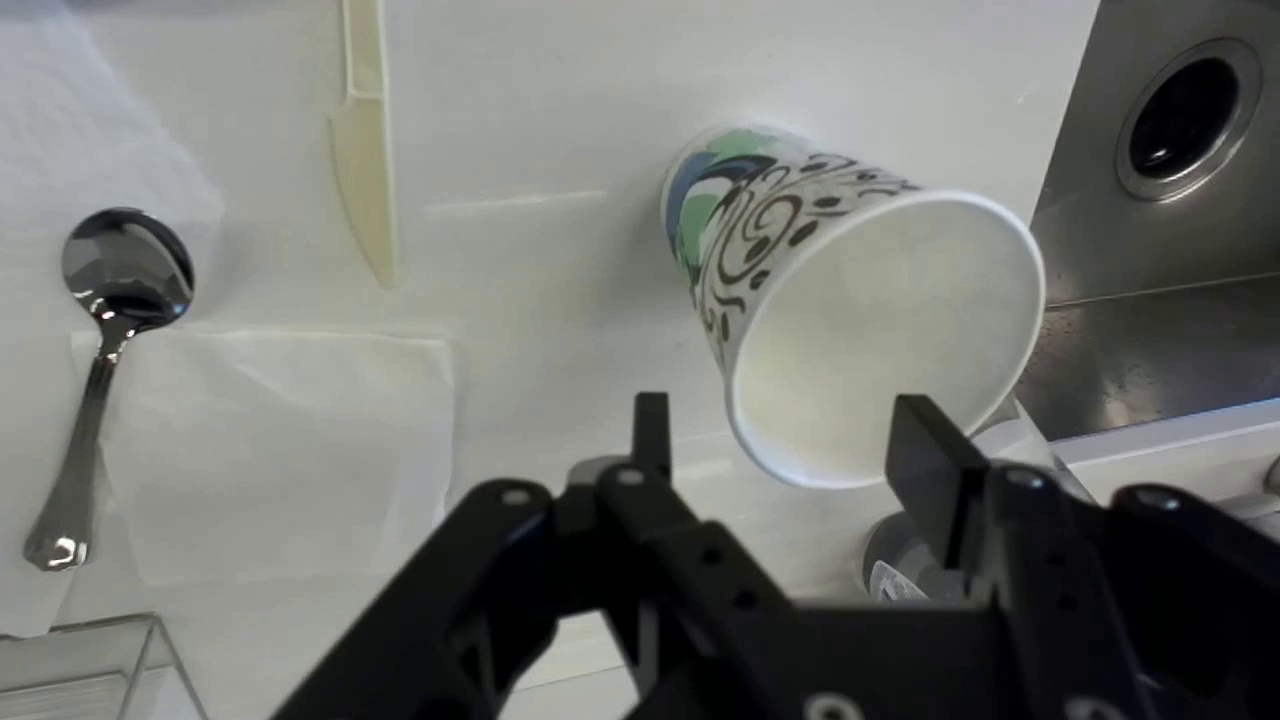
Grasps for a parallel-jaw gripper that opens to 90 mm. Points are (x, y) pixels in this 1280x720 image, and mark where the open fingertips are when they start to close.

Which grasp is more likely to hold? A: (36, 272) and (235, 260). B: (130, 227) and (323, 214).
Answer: A

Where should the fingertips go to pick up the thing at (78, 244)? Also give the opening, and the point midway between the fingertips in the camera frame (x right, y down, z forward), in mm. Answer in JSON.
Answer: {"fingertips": [[40, 276], [234, 272]], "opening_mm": 54, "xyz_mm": [-161, -28, 235]}

